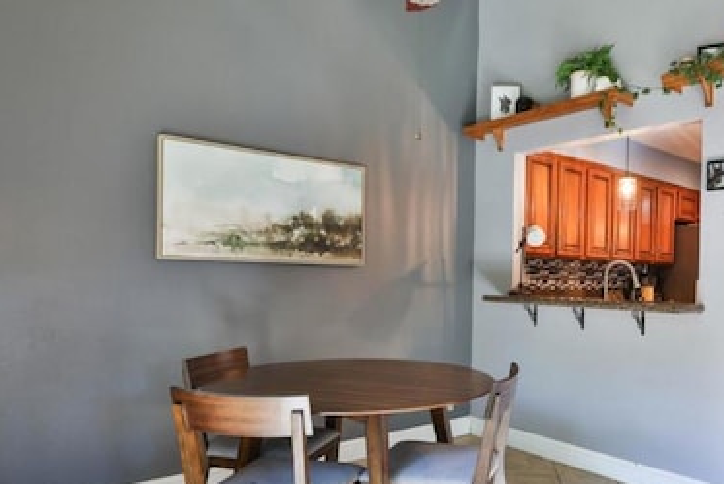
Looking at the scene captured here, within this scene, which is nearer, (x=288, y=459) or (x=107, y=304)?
(x=288, y=459)

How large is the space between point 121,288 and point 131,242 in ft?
0.75

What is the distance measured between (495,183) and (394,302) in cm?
113

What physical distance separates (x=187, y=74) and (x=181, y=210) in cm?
69

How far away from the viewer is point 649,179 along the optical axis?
4797 millimetres

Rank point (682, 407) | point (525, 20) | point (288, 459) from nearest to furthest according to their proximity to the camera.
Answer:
1. point (288, 459)
2. point (682, 407)
3. point (525, 20)

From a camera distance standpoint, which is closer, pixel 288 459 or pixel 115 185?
pixel 288 459

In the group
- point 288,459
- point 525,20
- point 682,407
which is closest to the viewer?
point 288,459

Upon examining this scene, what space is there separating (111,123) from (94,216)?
0.44 metres

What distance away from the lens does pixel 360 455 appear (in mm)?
3471

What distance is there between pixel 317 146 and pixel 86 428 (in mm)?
1883

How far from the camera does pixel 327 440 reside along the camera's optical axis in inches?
95.9

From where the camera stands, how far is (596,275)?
186 inches

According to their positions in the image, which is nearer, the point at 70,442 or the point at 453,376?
the point at 453,376

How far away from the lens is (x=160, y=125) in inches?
119

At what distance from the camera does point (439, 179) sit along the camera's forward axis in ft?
12.9

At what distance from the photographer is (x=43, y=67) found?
9.18 ft

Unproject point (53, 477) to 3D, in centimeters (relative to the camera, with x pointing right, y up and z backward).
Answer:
(-138, -109, -274)

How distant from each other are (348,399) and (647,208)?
4.00 m

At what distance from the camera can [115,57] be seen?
2932mm

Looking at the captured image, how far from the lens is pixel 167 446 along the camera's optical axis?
2.97 metres

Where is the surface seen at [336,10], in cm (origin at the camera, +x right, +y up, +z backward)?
(-11, 137, -354)

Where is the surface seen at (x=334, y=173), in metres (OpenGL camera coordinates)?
(-0.13, 0.40, -3.47)
